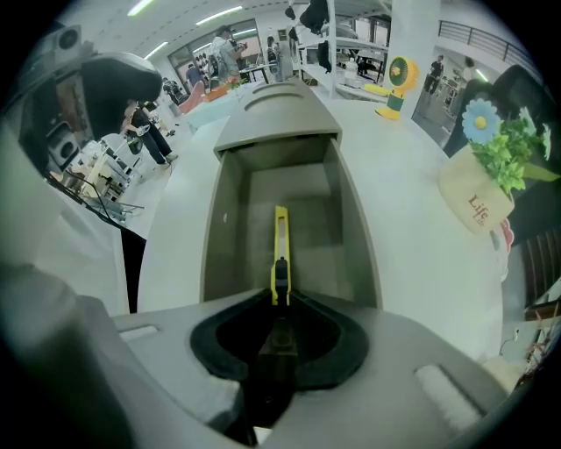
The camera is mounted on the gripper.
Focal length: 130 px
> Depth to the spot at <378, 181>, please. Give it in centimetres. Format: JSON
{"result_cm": 14.4}
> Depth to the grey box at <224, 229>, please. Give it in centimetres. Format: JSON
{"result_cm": 11.0}
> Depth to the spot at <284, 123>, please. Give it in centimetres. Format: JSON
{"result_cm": 10.8}
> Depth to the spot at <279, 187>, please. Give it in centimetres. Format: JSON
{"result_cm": 14.8}
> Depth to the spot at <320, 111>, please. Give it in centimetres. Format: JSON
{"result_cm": 11.2}
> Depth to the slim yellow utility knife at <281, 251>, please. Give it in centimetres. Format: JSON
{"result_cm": 12.3}
